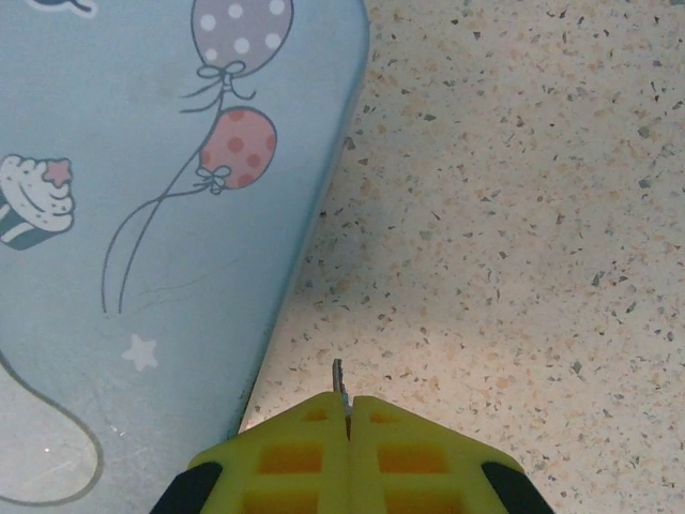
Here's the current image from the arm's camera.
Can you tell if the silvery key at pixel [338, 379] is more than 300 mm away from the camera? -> no
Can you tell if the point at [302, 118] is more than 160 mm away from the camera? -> no
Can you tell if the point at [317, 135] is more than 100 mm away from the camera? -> no
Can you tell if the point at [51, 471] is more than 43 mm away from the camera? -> yes
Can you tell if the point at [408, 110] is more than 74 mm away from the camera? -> yes
